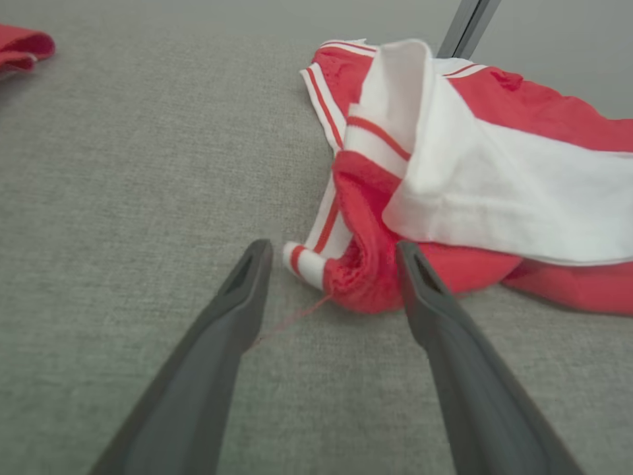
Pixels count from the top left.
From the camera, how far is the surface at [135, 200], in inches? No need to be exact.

5 in

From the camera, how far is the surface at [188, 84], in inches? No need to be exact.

7 in

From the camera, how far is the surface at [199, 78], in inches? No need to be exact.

8 in

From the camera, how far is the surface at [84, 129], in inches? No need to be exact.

6 in

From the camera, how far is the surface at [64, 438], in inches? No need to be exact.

3 in

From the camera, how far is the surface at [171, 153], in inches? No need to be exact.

6 in

